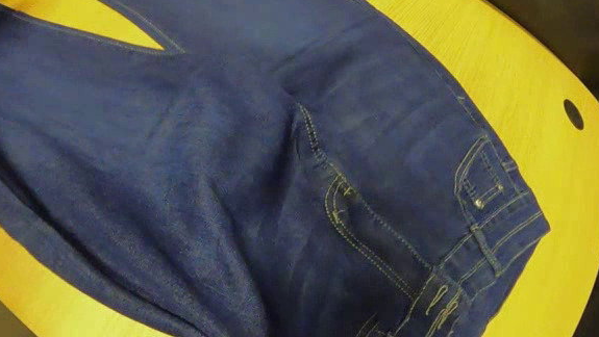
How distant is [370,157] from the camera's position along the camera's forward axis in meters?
0.262

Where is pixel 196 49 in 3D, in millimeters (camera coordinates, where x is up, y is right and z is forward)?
(133, -93, 291)

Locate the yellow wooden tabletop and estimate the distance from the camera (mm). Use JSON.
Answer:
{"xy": [521, 77], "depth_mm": 390}

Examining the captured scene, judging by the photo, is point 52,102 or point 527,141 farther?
point 527,141

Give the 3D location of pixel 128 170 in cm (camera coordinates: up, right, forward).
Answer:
(0.2, -13.2, 23.5)

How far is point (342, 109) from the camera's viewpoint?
0.905 ft

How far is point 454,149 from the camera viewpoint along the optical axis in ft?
0.881

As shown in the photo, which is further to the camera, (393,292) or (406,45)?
(406,45)

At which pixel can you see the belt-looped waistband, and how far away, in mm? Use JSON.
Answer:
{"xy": [490, 223], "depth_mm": 244}

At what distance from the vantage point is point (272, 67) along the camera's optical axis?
0.933 feet

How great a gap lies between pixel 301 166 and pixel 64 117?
219 mm

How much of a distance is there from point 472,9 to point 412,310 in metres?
0.502

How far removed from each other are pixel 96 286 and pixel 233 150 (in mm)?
152

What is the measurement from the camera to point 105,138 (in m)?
0.243

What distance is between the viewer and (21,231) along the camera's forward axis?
0.193 meters

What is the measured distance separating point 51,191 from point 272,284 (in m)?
0.194

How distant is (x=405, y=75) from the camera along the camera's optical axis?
28.8 centimetres

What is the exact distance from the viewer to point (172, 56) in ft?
0.939

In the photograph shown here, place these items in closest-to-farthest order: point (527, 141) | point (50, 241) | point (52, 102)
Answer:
1. point (50, 241)
2. point (52, 102)
3. point (527, 141)
